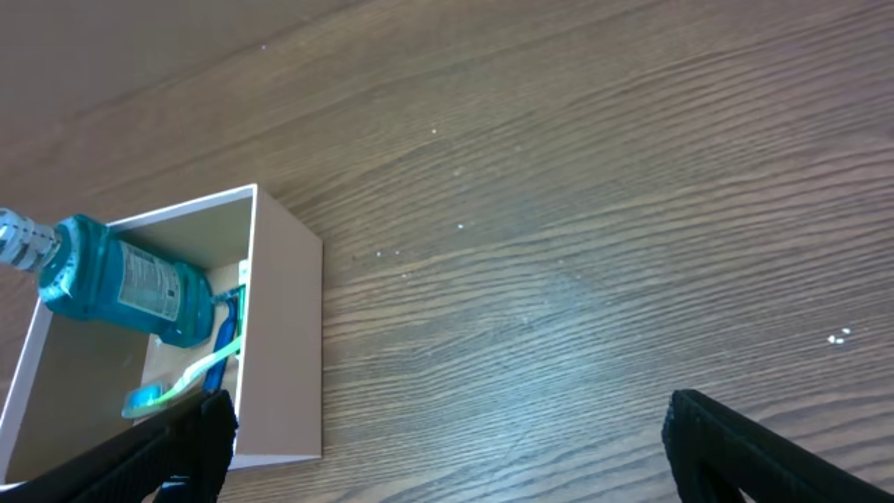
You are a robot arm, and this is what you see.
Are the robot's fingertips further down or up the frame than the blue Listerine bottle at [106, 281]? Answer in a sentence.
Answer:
The robot's fingertips are further down in the frame.
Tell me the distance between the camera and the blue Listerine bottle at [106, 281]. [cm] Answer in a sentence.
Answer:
The blue Listerine bottle at [106, 281] sits about 32.4 cm away.
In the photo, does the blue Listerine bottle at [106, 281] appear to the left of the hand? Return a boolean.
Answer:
true
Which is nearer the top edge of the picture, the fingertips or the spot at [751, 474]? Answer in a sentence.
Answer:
The fingertips are closer to the top edge than the spot at [751, 474].
